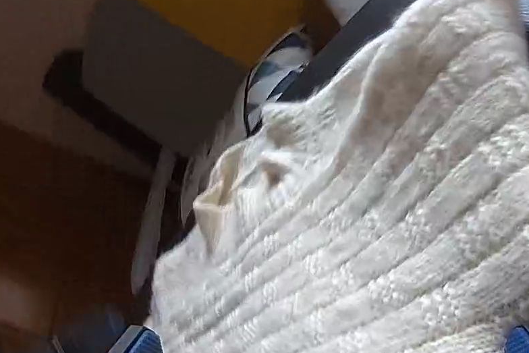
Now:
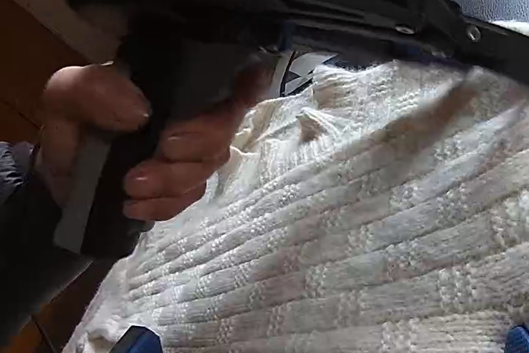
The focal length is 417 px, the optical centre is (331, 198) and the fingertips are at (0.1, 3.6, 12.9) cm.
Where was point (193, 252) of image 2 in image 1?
[201, 319]
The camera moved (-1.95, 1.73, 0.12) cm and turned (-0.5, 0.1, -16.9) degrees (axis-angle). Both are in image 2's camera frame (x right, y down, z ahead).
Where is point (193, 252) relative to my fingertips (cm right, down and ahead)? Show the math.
Match in image 1: (201, 319)
Lens distortion: too large to triangulate
Estimated depth ≈ 30.6 cm
Right of the camera ≈ -10.6 cm
Down from the camera ≈ 4.1 cm
Offset = (right, down, depth) - fingertips = (-10.6, 4.1, 30.6) - (0.1, 3.6, 12.9) = (-10.7, 0.5, 17.7) cm
Would the fingertips close on that exact spot? no
